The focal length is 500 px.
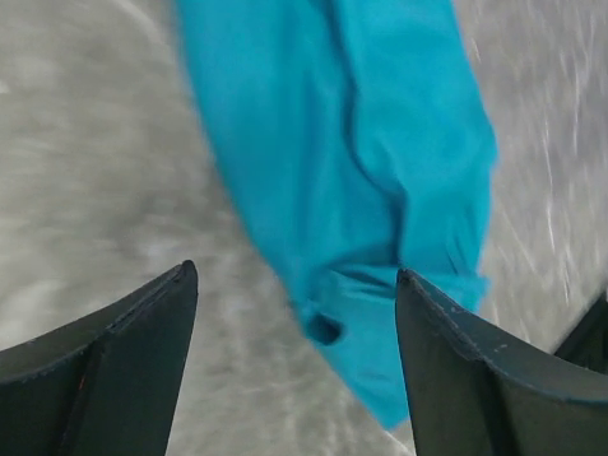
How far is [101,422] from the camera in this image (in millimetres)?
87

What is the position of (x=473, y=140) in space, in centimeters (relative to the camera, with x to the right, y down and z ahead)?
(13.6, -7.0, 39.6)

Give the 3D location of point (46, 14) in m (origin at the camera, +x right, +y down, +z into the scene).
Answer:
(-0.141, -0.117, 0.272)

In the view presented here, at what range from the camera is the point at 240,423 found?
324 millimetres

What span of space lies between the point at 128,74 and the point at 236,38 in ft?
0.222

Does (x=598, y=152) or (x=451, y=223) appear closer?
(x=451, y=223)

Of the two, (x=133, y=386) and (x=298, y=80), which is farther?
(x=298, y=80)

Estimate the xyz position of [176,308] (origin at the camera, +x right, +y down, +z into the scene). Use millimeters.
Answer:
(-33, 21, 130)

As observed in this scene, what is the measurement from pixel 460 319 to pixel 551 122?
44.0cm

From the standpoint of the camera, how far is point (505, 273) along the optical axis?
43.9 centimetres

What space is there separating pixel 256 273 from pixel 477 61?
0.268 metres

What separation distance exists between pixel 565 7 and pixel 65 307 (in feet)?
1.695

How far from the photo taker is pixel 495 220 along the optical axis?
1.422ft

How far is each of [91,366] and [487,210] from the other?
37.7 centimetres

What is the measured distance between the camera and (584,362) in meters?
0.479

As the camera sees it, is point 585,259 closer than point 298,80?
No

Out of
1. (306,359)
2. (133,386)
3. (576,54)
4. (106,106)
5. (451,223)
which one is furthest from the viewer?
(576,54)

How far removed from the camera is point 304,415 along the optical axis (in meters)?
0.345

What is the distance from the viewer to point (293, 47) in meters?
0.316

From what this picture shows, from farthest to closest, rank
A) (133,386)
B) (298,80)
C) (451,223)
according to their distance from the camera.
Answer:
(451,223), (298,80), (133,386)

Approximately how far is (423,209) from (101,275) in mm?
221

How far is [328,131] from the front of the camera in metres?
0.324

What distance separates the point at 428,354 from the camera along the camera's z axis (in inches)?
4.21
